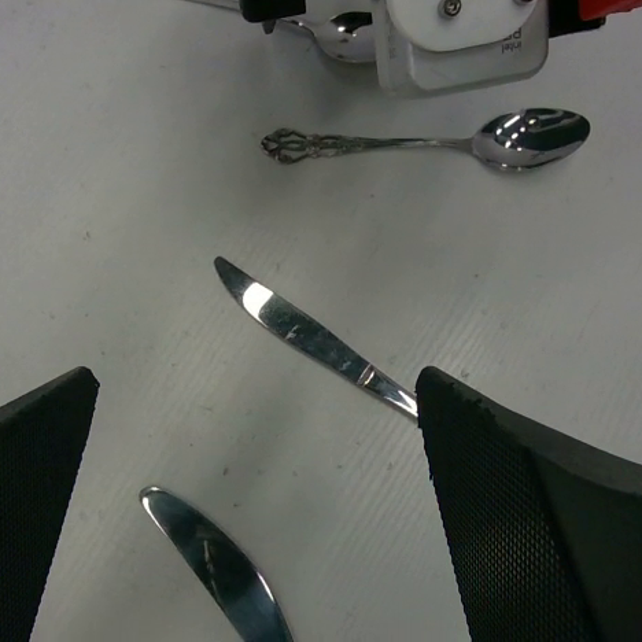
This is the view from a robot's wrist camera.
- Find: distance between gripper tips and the ornate-handled spoon located at (435, 139).
(a) 0.921 meters (b) 0.430 meters (c) 0.201 meters
- (c)
